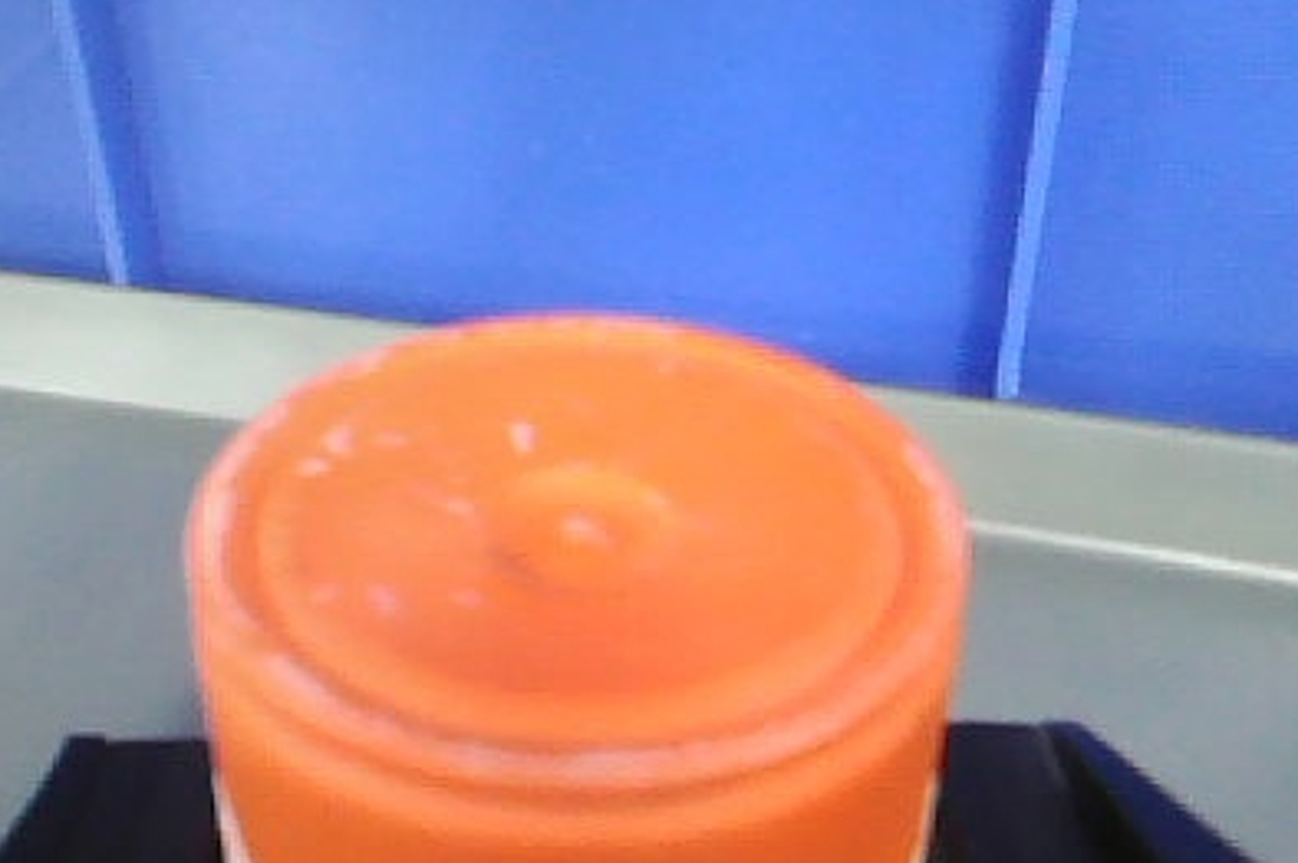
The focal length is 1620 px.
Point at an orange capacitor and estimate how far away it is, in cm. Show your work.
Position in the image: (578, 607)
Edge pixels: (222, 779), (933, 779)
Span in pixels = 933 - 222 = 711 px
True span: about 3.5 cm
Depth = focal length * true span / span in pixels = 1620 * 3.5 / 711 = 8.0 cm
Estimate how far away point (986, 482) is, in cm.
23.3
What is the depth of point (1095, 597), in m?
0.22
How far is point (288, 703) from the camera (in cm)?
7.5
